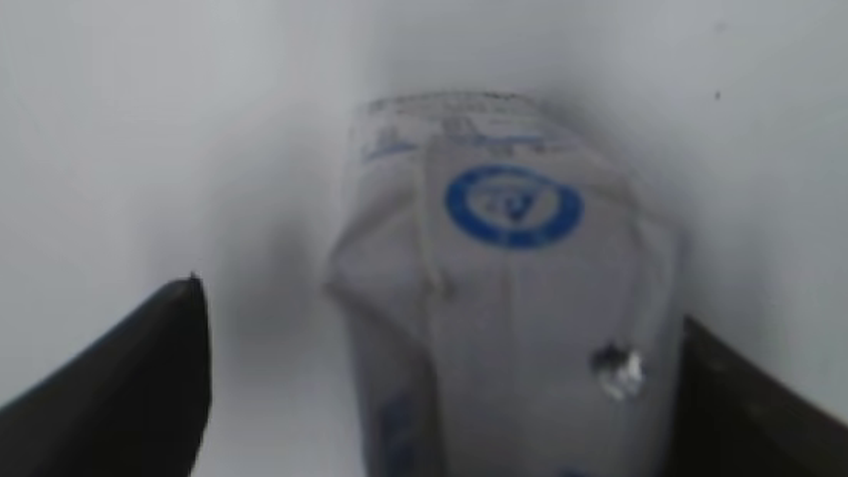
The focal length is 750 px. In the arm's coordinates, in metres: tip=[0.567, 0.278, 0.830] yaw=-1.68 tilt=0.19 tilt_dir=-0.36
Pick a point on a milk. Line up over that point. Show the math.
Milk: at (504, 300)
Going straight down, the gripper lands at: (405, 358)
Gap right in the image ≈ 0.007 m
Gap up in the image ≈ 0.025 m
Image right, in the arm's axes = (cos(yaw), sin(yaw)) = (cos(-1.68), sin(-1.68)) = (-0.109, -0.994)
Image up, in the arm's axes = (-sin(yaw), cos(yaw)) = (0.994, -0.109)
Move = gap right * image right + gap up * image up = 0.007 * (-0.109, -0.994) + 0.025 * (0.994, -0.109) = (0.024, -0.010) m
Goal = tip + move = (0.567, 0.278) + (0.024, -0.010) = (0.591, 0.268) m
Length of the move = sqrt(0.024^2 + (-0.010)^2) = 0.026 m
Lined up before moving (within 0.02 m)? 0.026 >= 0.02, so no
